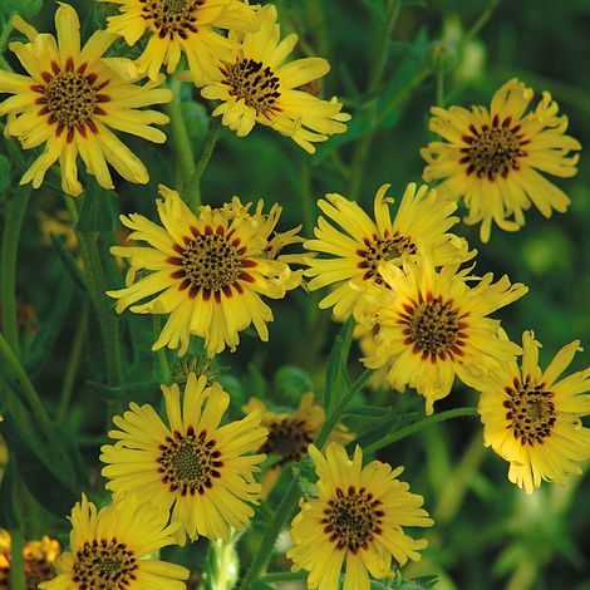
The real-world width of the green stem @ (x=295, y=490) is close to 3mm.
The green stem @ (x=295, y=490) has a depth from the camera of 425mm.
